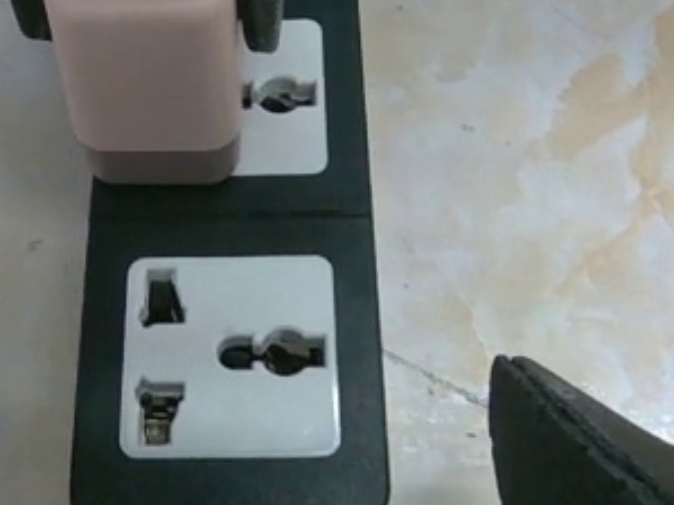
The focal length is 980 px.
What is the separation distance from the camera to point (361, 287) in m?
0.160

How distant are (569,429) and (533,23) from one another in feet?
0.429

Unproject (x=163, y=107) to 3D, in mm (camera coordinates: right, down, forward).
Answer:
(-26, -21, 142)

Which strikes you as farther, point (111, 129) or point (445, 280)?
point (445, 280)

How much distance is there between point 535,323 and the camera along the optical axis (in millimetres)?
193

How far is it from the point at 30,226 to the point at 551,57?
119 mm

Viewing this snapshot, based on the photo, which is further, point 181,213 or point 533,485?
point 181,213

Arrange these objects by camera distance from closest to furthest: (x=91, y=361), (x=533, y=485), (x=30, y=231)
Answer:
(x=533, y=485)
(x=91, y=361)
(x=30, y=231)

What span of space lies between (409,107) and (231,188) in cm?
6.2

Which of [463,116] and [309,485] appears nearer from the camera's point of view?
[309,485]

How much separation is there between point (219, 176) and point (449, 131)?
0.216 ft

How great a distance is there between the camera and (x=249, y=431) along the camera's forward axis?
0.148 meters

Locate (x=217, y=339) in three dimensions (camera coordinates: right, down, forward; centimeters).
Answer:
(-1.9, 1.4, 15.4)

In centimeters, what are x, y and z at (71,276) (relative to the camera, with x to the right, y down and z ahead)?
(-5.4, 0.5, 19.1)

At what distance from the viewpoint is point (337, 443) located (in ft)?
0.487

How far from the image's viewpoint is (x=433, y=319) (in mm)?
192

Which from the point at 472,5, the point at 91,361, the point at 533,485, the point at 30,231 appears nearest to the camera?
the point at 533,485

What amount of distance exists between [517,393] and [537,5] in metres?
0.120

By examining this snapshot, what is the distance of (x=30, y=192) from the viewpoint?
199mm

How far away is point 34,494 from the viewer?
0.172m

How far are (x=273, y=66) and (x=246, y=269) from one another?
0.040 m

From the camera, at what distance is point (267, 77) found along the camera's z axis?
17.6cm

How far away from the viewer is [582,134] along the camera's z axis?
8.38 inches
